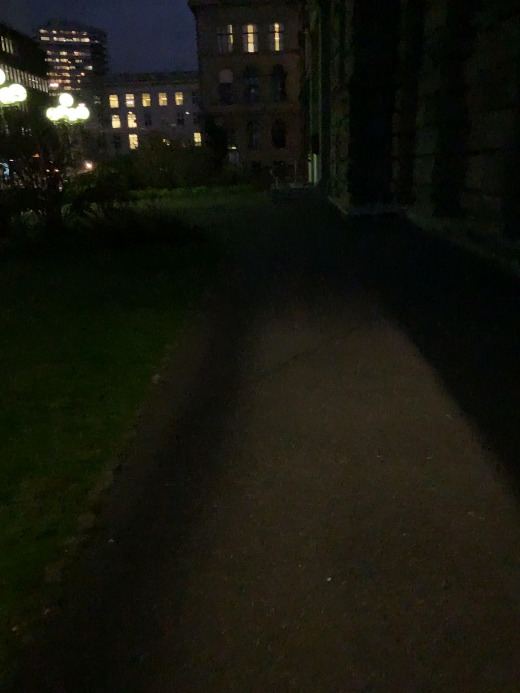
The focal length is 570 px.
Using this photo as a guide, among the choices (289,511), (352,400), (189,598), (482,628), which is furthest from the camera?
(352,400)

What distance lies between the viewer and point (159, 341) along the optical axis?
15.2 feet

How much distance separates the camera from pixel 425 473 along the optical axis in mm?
2588

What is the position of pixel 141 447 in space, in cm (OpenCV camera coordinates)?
(-61, 56, 297)

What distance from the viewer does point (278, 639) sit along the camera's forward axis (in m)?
1.75

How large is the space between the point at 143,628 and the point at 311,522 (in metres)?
0.77

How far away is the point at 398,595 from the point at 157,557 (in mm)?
874

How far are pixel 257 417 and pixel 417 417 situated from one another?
34.6 inches

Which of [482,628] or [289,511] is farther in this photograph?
[289,511]

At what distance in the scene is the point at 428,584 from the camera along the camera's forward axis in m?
1.94

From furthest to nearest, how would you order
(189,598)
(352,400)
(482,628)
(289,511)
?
(352,400), (289,511), (189,598), (482,628)

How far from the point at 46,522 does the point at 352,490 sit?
4.23 feet

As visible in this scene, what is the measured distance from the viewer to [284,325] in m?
4.92

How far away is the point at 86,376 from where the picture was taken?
12.8 feet

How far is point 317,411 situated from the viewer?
3262mm

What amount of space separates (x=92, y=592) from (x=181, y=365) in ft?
7.24

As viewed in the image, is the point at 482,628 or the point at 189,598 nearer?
the point at 482,628

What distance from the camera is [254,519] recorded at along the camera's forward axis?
233 centimetres

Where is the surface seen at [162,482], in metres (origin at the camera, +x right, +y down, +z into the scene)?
(-0.44, 0.66, 2.64)

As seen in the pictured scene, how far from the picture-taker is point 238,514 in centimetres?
237

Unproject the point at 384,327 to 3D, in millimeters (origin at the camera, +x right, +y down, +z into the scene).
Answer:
(1037, -93, 4734)

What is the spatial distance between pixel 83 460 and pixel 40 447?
30 cm
